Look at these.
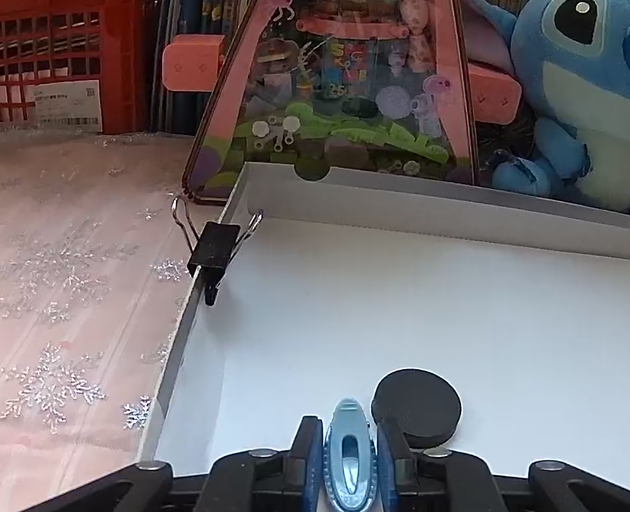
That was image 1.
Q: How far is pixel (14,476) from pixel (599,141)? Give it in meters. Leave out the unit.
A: 0.355
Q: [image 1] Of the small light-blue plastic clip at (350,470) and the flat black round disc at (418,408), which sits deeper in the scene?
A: flat black round disc
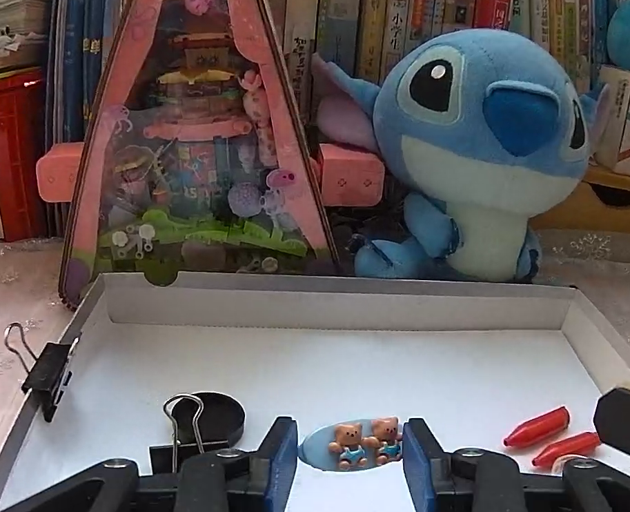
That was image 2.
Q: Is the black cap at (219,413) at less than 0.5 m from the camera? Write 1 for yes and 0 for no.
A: 1
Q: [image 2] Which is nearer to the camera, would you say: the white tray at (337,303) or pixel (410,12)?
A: white tray at (337,303)
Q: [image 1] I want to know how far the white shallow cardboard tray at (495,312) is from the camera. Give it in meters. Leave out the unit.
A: 0.244
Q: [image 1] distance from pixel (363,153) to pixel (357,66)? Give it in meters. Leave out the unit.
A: 0.053
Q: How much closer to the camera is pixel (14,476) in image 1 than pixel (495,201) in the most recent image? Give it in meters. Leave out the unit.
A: 0.155
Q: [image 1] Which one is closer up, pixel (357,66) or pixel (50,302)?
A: pixel (50,302)
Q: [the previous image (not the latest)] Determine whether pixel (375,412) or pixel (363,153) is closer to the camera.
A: pixel (375,412)
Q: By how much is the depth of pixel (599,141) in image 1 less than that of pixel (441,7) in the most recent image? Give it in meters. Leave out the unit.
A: 0.088
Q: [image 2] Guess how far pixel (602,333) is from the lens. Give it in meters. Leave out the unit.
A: 0.272
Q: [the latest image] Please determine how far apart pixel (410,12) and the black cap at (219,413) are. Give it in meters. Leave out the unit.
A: 0.334
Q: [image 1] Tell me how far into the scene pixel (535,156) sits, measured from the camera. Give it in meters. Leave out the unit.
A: 0.315
